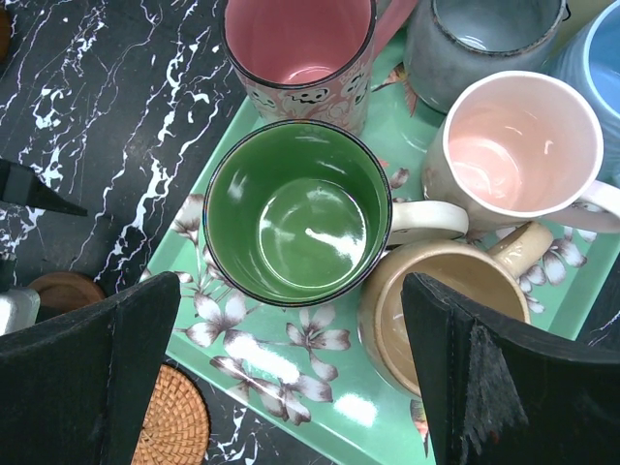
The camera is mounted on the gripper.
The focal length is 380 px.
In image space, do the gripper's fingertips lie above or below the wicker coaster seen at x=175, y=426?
In the picture, the gripper's fingertips are above the wicker coaster seen at x=175, y=426.

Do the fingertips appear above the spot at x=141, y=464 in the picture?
Yes.

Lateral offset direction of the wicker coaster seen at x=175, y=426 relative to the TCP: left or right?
Horizontally, the wicker coaster seen at x=175, y=426 is offset from the gripper to the left.

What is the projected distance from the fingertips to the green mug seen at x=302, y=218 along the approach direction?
The green mug seen at x=302, y=218 lies ahead of the gripper tips, along the gripper axis, by 119mm.

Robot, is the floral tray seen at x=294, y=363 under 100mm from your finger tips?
no

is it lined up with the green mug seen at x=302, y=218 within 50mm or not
no

